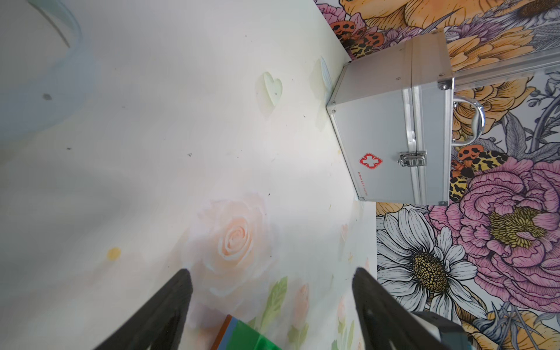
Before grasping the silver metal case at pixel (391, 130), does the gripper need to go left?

Nope.

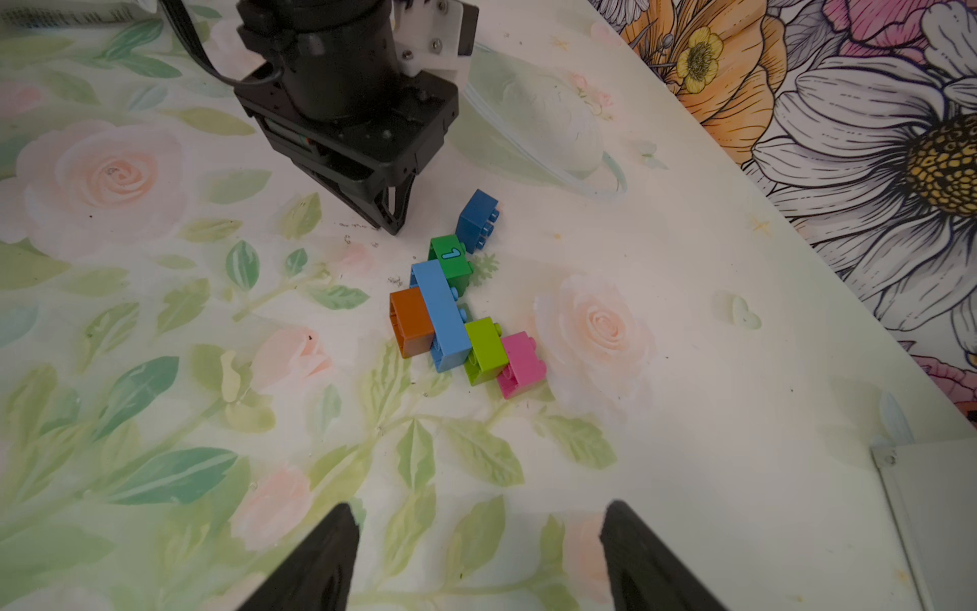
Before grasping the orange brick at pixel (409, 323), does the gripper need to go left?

Yep.

